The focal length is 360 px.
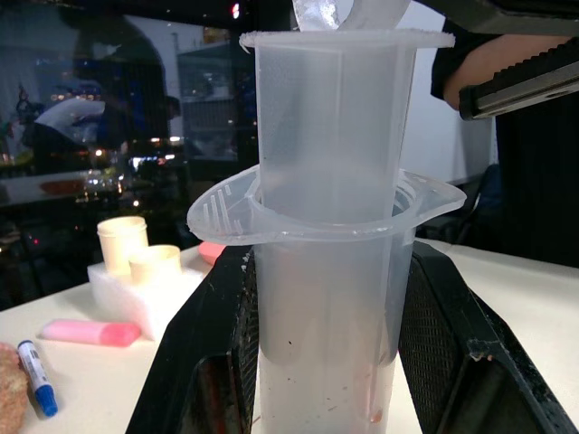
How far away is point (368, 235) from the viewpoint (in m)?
0.068

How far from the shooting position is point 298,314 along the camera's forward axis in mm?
77

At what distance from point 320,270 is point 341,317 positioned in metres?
0.012

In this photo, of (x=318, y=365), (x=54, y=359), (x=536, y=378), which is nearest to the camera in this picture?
(x=536, y=378)

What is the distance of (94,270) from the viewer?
0.481 m

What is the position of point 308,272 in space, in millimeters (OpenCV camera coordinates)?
(4, 11, 72)

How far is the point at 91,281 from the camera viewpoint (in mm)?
488

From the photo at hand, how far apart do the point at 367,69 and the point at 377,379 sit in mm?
69

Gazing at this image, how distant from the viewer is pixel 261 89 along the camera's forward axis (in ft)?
0.232

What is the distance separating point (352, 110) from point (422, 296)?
39mm

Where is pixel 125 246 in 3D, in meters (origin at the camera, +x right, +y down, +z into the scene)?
(-0.212, 0.035, 0.454)

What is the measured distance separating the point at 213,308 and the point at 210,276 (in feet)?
0.034

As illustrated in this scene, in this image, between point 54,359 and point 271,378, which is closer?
point 271,378

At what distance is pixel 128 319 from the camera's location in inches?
17.23

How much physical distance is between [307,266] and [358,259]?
10mm

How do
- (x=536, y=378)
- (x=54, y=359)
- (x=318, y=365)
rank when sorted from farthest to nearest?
(x=54, y=359) > (x=318, y=365) > (x=536, y=378)

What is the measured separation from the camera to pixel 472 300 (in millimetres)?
66

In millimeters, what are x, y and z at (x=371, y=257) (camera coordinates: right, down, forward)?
(16, 8, 70)

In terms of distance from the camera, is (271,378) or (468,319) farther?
(271,378)

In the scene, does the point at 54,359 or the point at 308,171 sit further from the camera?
the point at 54,359

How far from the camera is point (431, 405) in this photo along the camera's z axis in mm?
68

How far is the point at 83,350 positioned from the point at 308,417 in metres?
0.408

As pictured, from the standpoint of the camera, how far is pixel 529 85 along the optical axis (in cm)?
10.3
